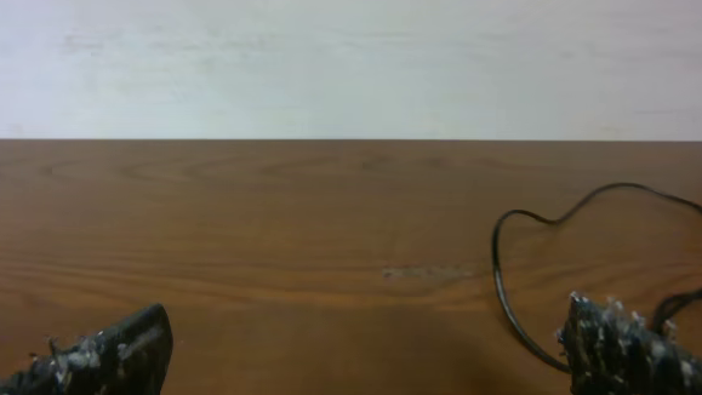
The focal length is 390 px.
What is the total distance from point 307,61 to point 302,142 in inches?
4.72

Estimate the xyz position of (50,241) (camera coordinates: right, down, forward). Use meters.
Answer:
(-0.305, 0.045, 0.401)

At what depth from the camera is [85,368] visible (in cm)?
6.8

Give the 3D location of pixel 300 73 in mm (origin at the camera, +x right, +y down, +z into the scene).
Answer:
(-73, -179, 571)

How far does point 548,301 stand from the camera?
0.323 m

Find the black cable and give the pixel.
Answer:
[500,290]

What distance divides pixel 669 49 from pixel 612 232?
1.070ft

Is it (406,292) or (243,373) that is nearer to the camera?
(243,373)

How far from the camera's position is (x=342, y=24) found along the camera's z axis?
537 millimetres

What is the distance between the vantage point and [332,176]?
0.516m

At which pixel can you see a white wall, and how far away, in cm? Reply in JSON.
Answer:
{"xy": [363, 59], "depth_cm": 56.0}

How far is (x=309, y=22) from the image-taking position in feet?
1.761

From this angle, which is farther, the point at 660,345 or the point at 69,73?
the point at 69,73

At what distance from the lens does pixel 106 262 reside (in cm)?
37.3

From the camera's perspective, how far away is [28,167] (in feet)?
1.785

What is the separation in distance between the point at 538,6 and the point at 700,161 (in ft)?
1.044

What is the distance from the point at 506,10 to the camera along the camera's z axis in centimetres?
52.1

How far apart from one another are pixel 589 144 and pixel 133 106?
0.698 m

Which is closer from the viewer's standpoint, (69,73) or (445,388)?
(445,388)
